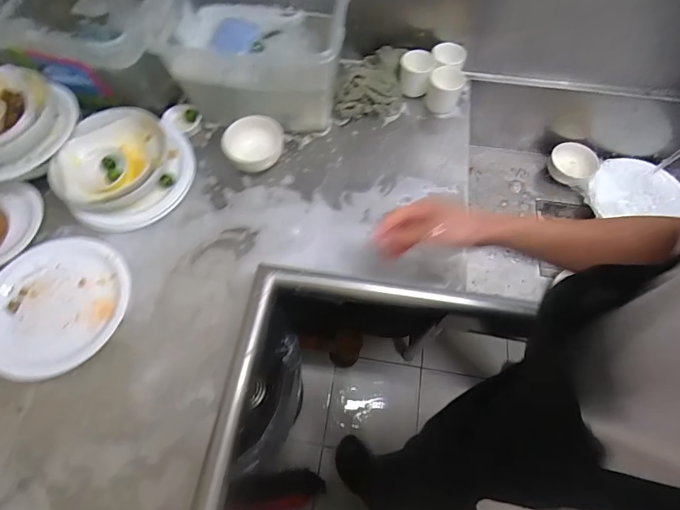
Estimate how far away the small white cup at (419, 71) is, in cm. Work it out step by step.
Edges: (417, 49), (417, 97)
True size ≈ 10.0 cm
Apparent size = 97 - 49 = 48 px
Focal length ≈ 370 px
Depth = focal length * true size / apparent size = 370 * 10.0 / 48 = 77.1 cm
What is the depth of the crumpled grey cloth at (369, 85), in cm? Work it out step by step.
Edges: (384, 46), (384, 124)
True size ≈ 16.4 cm
Apparent size = 124 - 46 = 78 px
Depth = focal length * true size / apparent size = 370 * 16.4 / 78 = 77.8 cm
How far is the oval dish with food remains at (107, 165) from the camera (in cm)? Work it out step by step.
Edges: (50, 162), (163, 162)
True size ≈ 20.7 cm
Apparent size = 163 - 50 = 113 px
Depth = focal length * true size / apparent size = 370 * 20.7 / 113 = 67.8 cm
